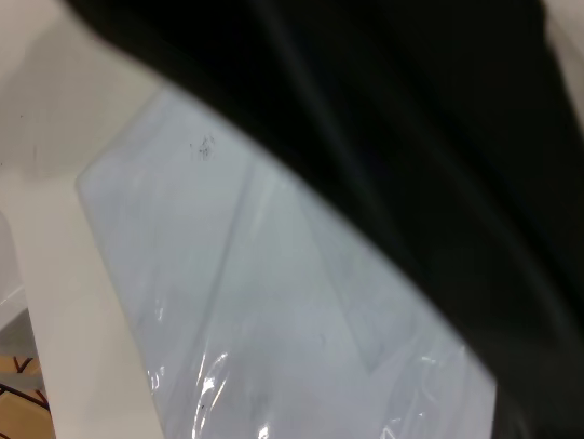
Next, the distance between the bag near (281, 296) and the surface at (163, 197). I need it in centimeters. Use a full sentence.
The bag near (281, 296) and the surface at (163, 197) are 10 cm apart.
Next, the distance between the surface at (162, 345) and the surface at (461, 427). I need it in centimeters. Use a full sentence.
The surface at (162, 345) and the surface at (461, 427) are 15 cm apart.
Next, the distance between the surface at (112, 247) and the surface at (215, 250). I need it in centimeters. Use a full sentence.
The surface at (112, 247) and the surface at (215, 250) are 7 cm apart.
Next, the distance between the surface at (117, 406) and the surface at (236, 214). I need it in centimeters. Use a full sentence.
The surface at (117, 406) and the surface at (236, 214) are 11 cm apart.
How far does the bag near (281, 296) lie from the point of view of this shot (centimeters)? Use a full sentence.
Along the camera's viewing axis, the bag near (281, 296) is 28 cm out.
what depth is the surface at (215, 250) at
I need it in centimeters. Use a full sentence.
The distance between the camera and the surface at (215, 250) comes out to 31 cm.
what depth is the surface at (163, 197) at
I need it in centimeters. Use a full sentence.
The camera sees the surface at (163, 197) at a depth of 34 cm.
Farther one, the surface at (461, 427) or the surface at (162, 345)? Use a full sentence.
Comparing the surface at (461, 427) with the surface at (162, 345), the object at greater depth is the surface at (162, 345).
